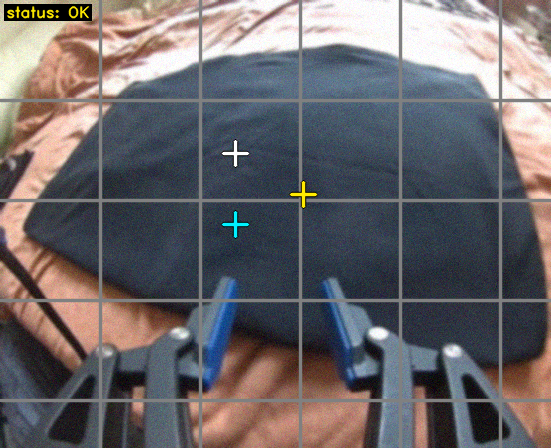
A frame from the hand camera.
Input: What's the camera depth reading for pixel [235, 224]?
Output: Pixel [235, 224] sits about 199 millimetres away.
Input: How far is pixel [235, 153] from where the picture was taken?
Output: Somewhere near 225 millimetres.
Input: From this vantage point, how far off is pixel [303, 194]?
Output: Depth: 196 millimetres.
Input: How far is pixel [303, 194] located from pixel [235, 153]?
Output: Approximately 74 millimetres.
